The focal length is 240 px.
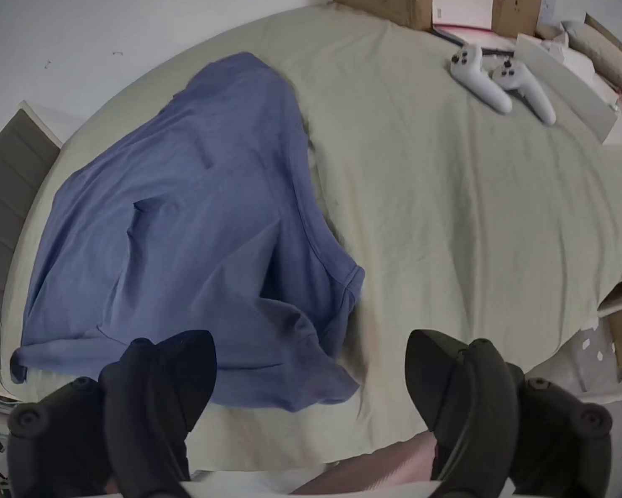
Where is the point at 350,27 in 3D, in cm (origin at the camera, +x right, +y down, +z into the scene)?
(9.7, -51.9, 39.2)

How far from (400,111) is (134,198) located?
13.71 inches

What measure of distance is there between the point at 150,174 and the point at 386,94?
334mm

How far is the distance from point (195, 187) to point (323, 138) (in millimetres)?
143

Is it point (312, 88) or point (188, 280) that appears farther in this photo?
point (312, 88)

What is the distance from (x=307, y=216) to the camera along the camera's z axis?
7.34 inches

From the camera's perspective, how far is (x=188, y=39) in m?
0.62

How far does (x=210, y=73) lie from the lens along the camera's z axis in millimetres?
324

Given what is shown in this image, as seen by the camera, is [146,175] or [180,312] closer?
[180,312]

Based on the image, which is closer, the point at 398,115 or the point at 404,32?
the point at 398,115

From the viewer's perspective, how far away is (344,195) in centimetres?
19.4

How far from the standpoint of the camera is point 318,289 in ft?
0.54

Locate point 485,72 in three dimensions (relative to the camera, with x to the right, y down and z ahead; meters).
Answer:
(0.248, -0.240, 0.210)

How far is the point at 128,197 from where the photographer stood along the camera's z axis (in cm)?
26.2

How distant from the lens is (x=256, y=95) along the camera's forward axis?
27.1cm

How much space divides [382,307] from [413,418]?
80mm

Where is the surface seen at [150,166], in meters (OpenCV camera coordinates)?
(-0.235, -0.116, 0.282)

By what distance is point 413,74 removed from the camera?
0.859 ft

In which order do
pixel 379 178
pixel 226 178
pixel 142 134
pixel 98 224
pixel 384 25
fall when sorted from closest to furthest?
pixel 379 178 < pixel 226 178 < pixel 98 224 < pixel 142 134 < pixel 384 25

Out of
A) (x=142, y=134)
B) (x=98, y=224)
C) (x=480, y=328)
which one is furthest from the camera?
(x=142, y=134)

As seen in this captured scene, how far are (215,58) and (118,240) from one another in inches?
20.71

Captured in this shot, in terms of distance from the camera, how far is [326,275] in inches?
6.56

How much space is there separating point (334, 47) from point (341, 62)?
0.08 m
